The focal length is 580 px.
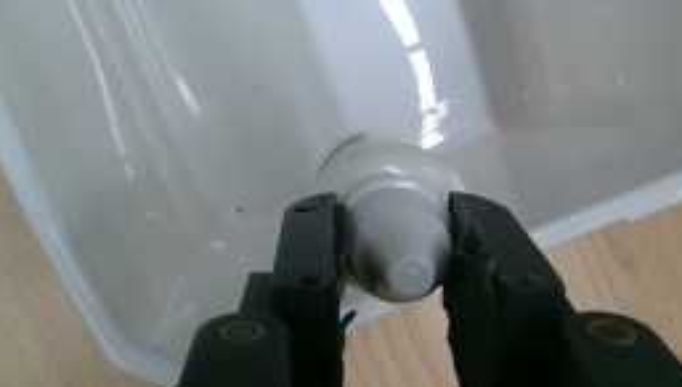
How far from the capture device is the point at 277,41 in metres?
0.243

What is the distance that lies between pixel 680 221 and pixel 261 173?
0.198 metres

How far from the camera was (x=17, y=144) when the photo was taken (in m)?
0.119

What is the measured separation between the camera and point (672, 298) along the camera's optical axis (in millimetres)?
277

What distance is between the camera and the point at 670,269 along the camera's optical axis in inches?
10.79

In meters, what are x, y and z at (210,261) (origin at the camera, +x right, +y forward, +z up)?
(-0.056, 0.250, -0.029)

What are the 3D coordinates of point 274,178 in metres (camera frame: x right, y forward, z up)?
(-0.028, 0.250, 0.006)

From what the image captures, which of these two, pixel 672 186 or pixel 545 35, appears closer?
pixel 672 186

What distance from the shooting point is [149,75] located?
0.788ft

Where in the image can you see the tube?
(388, 176)

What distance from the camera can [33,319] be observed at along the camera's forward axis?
0.829ft

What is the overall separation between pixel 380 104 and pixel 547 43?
75 millimetres

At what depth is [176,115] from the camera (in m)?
0.243

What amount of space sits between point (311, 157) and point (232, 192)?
0.123 ft

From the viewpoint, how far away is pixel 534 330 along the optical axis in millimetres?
75

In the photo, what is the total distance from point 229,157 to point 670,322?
225 mm
